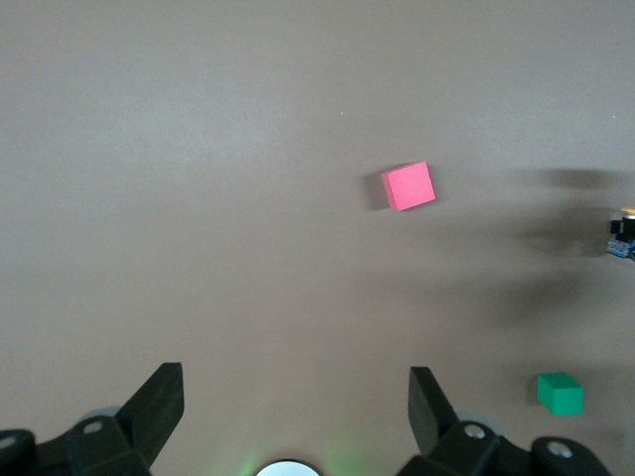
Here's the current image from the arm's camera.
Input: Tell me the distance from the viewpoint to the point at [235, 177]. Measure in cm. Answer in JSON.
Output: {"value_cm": 63.0}
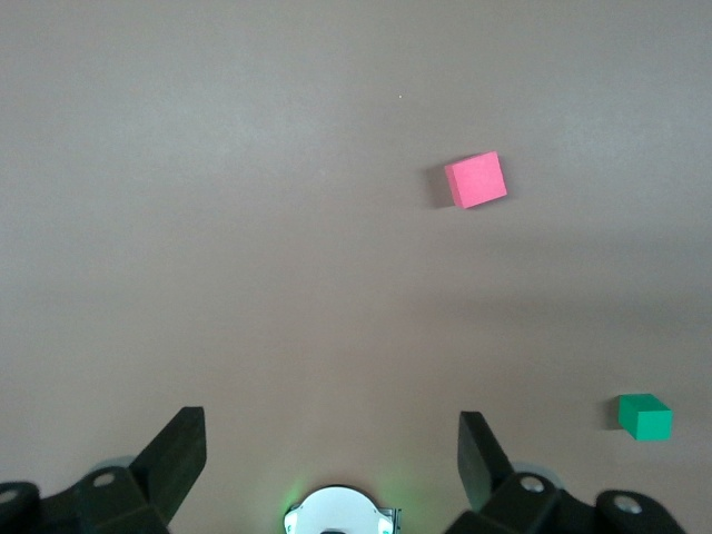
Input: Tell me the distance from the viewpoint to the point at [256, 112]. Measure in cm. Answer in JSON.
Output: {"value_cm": 60.9}
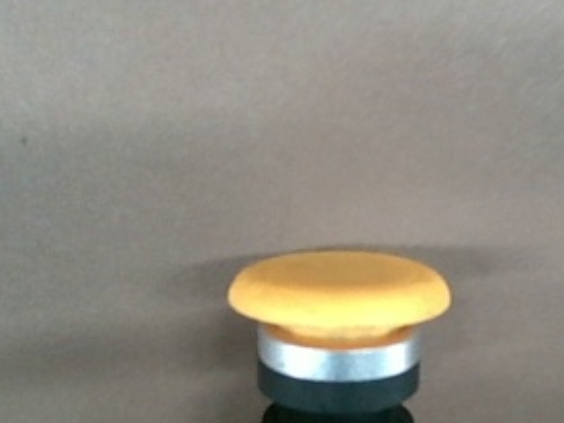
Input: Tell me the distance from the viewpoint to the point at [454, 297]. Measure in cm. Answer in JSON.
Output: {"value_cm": 16.1}
